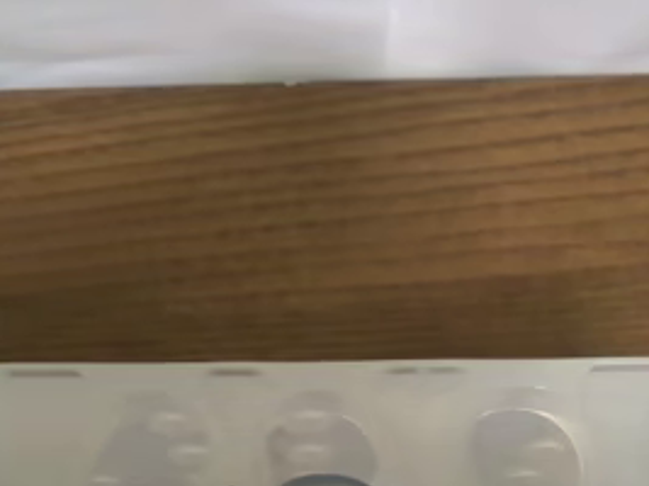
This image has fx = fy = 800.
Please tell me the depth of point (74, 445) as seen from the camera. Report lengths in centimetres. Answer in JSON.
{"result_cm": 11.6}
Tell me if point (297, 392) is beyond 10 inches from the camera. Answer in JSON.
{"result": false}
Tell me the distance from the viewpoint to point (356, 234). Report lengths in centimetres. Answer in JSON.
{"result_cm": 24.6}
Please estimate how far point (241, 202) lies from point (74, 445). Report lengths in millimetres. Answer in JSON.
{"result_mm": 142}
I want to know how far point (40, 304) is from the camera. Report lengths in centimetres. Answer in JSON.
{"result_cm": 23.3}
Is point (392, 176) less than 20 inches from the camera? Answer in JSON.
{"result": true}
